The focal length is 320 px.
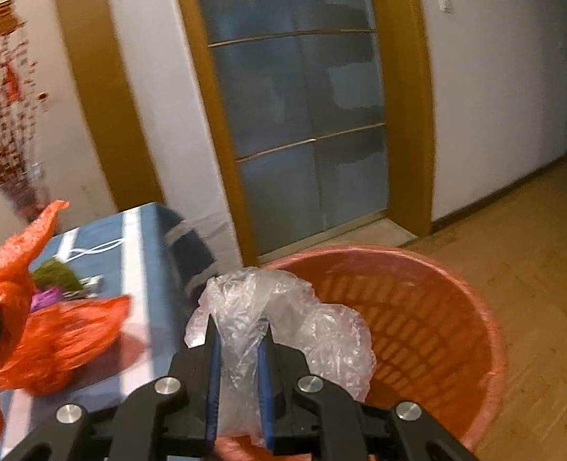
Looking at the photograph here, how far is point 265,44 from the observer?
3.910 ft

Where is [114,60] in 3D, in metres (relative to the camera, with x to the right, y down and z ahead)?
(-0.465, -0.501, 0.734)

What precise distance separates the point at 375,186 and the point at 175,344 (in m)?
1.633

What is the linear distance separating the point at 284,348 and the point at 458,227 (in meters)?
1.883

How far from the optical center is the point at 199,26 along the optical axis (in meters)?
0.799

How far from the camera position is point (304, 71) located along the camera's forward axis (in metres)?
1.308

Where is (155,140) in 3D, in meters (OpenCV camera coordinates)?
(-0.386, -0.282, 0.905)

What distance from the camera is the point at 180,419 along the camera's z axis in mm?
63

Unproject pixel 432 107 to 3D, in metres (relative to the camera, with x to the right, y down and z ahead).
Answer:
(0.706, -0.563, 1.294)

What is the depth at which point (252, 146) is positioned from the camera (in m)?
1.356

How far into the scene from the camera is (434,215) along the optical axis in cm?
163.0

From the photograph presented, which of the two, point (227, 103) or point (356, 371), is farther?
point (227, 103)

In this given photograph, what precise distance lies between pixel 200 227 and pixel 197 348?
3.379 feet

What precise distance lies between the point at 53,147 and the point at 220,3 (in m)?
0.852

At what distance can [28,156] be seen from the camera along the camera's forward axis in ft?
1.746

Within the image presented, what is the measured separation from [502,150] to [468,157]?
1.495 ft

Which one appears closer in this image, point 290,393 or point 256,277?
point 290,393

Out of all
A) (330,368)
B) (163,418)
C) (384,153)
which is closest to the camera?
(163,418)

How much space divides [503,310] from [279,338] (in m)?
1.403

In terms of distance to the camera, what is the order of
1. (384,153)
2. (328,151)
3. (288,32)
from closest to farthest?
(288,32) < (328,151) < (384,153)

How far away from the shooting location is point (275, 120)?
1.349 metres

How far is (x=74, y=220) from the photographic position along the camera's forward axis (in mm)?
878
